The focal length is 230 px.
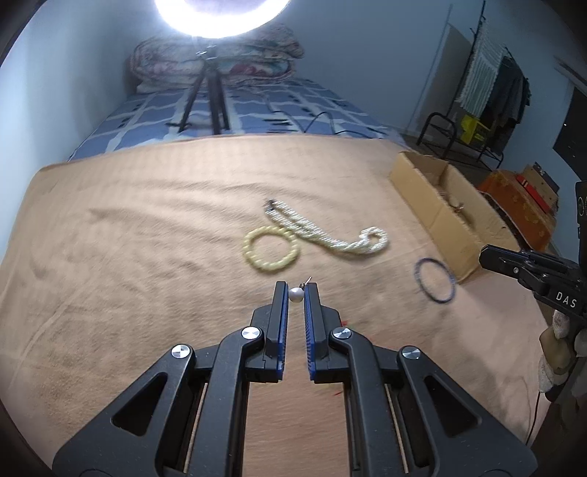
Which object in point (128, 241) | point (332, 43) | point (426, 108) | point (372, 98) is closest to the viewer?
point (128, 241)

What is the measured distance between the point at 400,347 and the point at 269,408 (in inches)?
5.34

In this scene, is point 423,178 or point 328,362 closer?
point 328,362

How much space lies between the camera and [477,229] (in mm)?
345

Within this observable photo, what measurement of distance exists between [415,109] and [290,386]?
7.657ft

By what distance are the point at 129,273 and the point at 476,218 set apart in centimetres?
56.5

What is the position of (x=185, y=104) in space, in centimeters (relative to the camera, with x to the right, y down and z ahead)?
(-33.6, -39.4, 55.8)

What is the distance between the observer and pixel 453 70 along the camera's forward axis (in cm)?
137.3

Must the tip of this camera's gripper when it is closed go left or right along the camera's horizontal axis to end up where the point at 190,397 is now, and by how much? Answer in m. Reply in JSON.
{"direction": "left", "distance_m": 0.034}

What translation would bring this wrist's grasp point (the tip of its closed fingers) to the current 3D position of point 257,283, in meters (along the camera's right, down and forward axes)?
(-0.035, 0.014, 0.079)

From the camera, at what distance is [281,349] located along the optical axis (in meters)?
0.075

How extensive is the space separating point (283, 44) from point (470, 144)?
1.955m

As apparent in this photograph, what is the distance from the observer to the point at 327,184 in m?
0.346

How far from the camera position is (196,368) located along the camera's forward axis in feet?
0.209

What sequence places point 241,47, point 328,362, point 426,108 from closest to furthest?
point 328,362 → point 241,47 → point 426,108

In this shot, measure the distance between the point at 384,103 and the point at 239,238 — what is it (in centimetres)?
195.2

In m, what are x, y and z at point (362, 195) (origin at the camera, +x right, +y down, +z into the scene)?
(0.108, -0.059, 0.346)

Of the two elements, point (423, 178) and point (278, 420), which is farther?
point (423, 178)

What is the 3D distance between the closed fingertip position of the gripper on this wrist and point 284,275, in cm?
9.3

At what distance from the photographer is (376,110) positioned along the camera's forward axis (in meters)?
1.655

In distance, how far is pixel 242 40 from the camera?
0.645 metres

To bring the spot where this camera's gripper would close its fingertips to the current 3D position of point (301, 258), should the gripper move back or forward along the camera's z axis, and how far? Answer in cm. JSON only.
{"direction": "forward", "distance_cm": 11.0}

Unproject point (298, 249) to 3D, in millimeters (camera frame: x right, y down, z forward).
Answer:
(5, 19, 247)

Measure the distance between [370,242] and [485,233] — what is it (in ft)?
0.924

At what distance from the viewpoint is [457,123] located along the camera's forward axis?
149.0cm

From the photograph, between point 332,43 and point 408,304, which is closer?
point 408,304

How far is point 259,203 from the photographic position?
286mm
